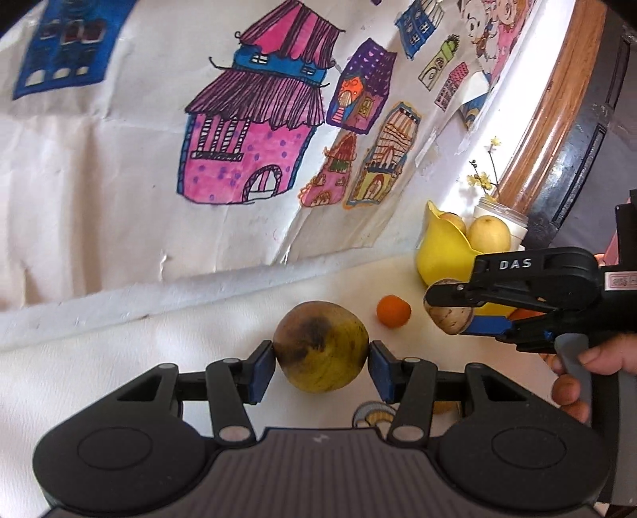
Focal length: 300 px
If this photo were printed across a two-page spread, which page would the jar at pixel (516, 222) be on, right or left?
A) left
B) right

B)

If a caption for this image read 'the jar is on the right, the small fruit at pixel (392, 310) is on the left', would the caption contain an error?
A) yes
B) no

B)

